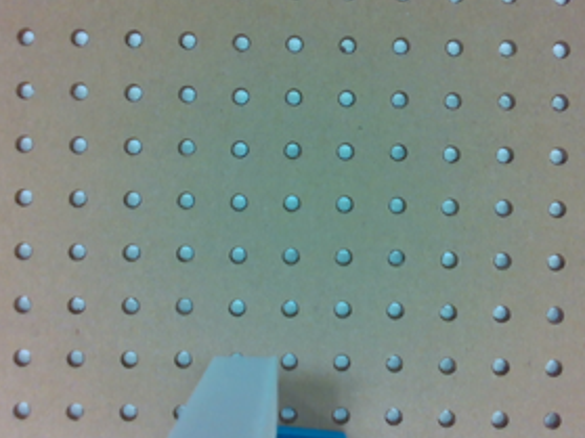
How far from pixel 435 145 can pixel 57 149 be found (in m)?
0.29

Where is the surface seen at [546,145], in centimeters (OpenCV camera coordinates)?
(19.4, -5.6, 48.9)

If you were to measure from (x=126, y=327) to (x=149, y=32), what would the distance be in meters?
0.23

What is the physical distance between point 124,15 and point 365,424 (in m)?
0.36

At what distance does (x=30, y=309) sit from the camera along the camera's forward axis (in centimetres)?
49.5

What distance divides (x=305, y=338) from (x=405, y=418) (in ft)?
0.32

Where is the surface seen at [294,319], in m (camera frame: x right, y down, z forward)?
(0.002, 0.076, 0.489)

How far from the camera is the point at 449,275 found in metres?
0.49

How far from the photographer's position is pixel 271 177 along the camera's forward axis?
490 millimetres

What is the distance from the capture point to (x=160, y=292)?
49.1 centimetres

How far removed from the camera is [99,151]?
494 millimetres

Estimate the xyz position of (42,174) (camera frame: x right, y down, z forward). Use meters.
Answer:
(-0.189, -0.033, 0.495)

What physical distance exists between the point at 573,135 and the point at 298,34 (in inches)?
8.82

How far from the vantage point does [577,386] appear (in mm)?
489

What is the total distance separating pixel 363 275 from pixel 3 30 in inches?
13.07

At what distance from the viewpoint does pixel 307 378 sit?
0.49m

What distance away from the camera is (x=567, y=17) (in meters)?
0.49

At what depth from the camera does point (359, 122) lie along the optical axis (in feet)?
1.61
